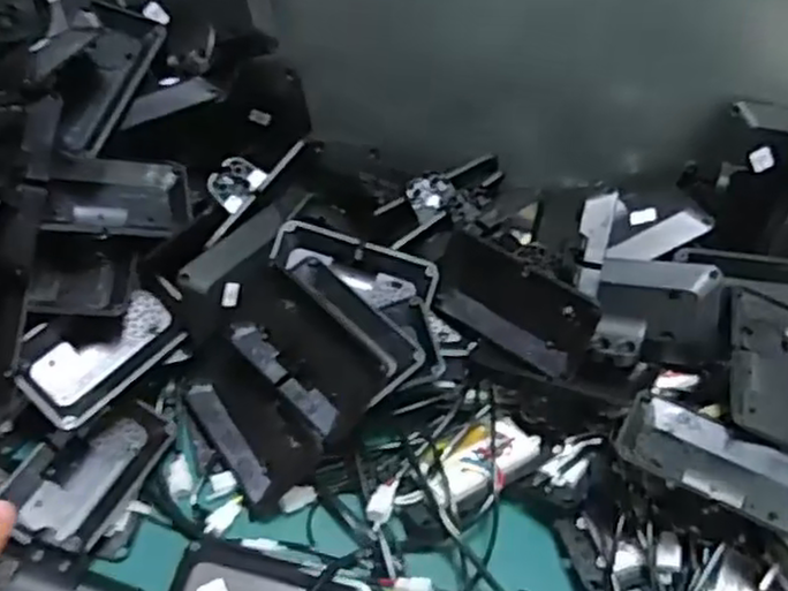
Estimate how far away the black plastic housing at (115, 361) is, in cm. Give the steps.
Edge pixels: (30, 401), (157, 296)
Actual span ≈ 14.6 cm
Apparent span = sqrt((157 - 30)^2 + (401 - 296)^2) = 165 px
Focal length ≈ 820 px
Depth = focal length * actual span / apparent span = 820 * 14.6 / 165 = 72.6 cm
